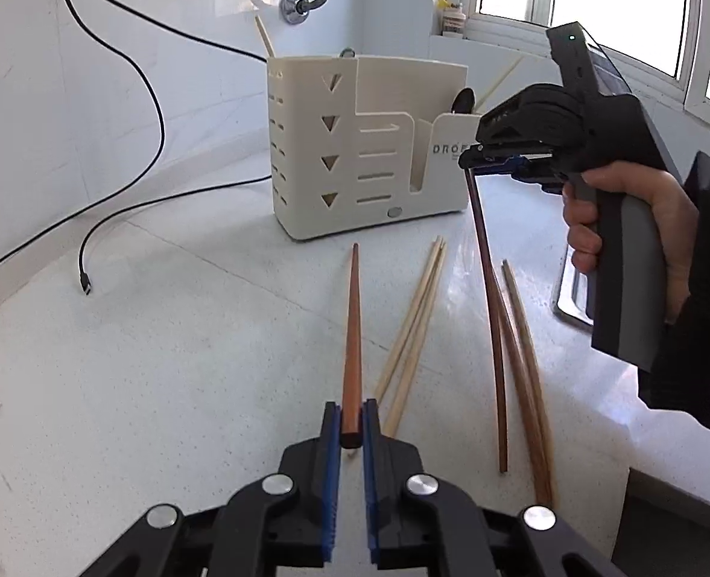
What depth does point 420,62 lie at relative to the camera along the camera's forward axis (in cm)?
32.8

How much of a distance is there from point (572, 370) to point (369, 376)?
0.155 metres

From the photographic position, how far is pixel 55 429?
0.584 ft

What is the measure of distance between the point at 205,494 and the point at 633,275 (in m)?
0.256

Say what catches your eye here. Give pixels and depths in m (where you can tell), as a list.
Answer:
- cream utensil holder (361, 156): 0.321 m
- reddish-brown chopstick (353, 337)
- speckled white counter (149, 373): 0.224 m

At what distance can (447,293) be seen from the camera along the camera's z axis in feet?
0.992

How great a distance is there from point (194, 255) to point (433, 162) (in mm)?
254

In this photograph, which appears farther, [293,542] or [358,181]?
[358,181]

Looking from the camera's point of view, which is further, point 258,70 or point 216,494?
point 258,70

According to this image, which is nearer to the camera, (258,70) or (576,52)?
(576,52)

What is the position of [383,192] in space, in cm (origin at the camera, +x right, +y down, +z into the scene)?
(2.8, -9.5, 35.4)

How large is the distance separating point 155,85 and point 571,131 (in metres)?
0.459

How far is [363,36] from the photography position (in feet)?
2.188

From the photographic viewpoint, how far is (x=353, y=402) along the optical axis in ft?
0.387

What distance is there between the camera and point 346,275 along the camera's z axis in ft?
1.036

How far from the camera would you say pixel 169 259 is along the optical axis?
331mm

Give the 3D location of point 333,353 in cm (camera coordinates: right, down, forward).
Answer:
(-1.4, 4.4, 24.7)

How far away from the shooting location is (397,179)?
1.158 ft
